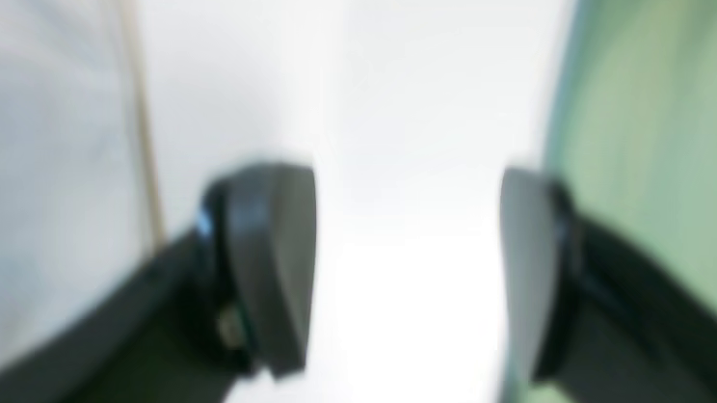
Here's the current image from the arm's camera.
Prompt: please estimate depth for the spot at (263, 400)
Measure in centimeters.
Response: 19 cm.

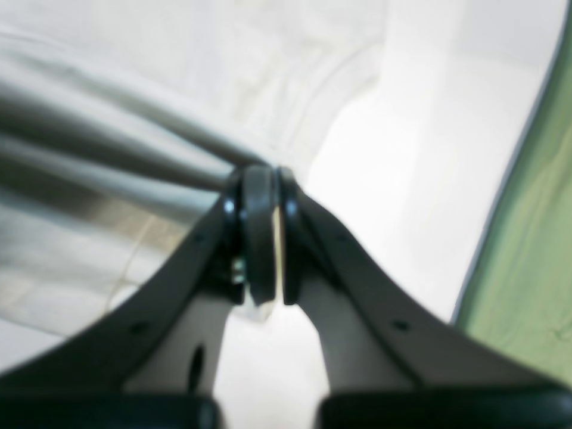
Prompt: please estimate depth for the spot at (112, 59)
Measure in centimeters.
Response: 15 cm.

